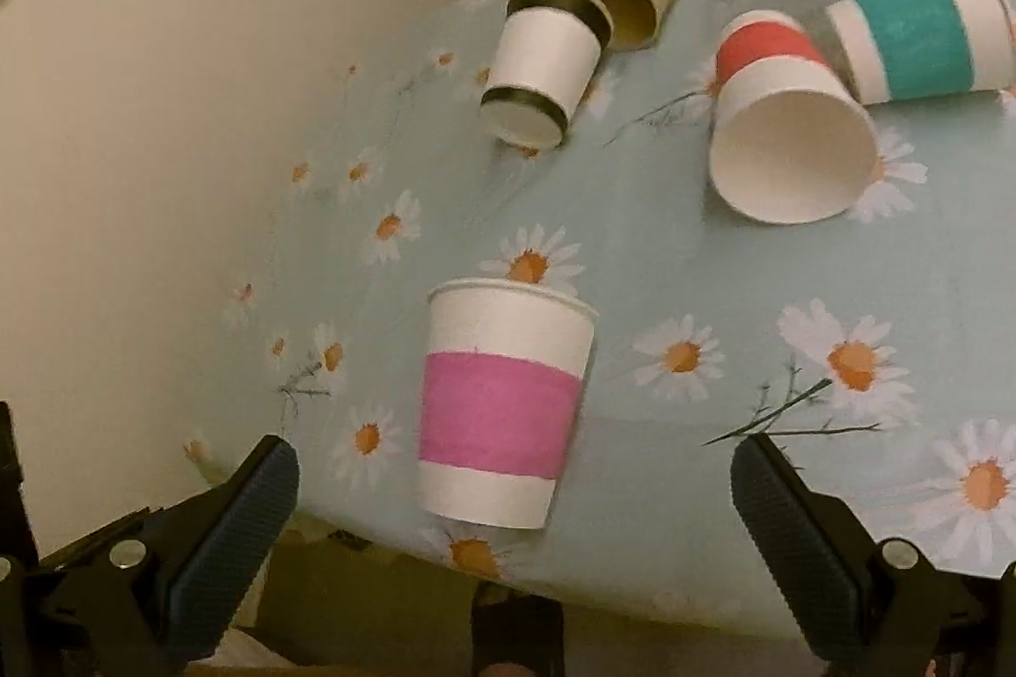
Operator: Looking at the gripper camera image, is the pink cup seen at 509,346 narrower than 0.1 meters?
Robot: yes
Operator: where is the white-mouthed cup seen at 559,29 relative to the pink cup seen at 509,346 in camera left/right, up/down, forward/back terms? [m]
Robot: right by 0.030 meters, then up by 0.178 meters, then forward by 0.094 meters
